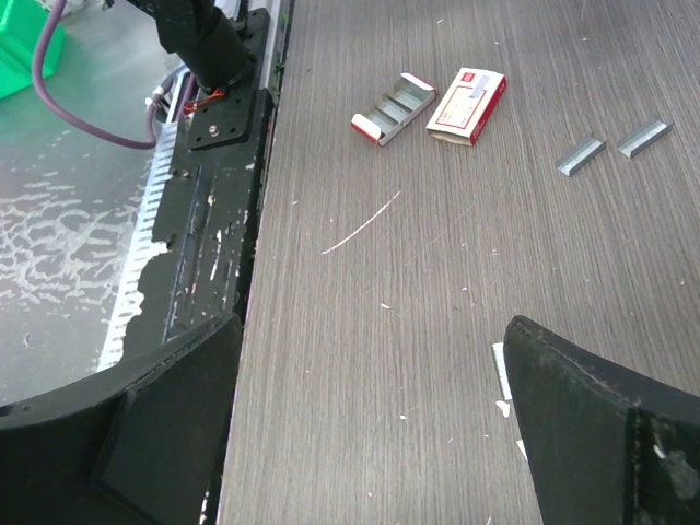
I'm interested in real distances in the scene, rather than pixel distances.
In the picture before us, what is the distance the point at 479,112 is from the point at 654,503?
34.7cm

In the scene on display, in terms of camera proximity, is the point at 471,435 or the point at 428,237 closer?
the point at 471,435

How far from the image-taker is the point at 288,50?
52.4cm

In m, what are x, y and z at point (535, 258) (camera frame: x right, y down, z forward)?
(0.125, -0.003, 0.312)

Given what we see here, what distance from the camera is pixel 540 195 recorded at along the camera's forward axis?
33.2 cm

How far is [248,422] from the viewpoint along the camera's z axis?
1.106 ft

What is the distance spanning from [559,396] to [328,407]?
23.7 cm

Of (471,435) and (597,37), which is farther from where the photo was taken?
(597,37)

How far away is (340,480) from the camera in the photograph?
11.62 inches

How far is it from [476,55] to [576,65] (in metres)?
0.087

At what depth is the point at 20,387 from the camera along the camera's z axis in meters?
0.433

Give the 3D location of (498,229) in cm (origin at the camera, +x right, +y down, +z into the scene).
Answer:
(10.6, -2.4, 33.3)

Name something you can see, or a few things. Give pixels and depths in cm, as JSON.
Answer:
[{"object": "open tray", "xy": [369, 128], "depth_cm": 40.8}, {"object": "red-and-white packet", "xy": [468, 106], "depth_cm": 37.7}]

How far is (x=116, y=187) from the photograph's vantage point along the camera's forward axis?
0.515 metres

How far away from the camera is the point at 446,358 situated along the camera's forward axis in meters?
0.305

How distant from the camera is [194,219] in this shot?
0.450 metres

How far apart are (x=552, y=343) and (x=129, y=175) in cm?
50.6

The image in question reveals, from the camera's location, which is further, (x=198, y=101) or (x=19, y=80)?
(x=19, y=80)
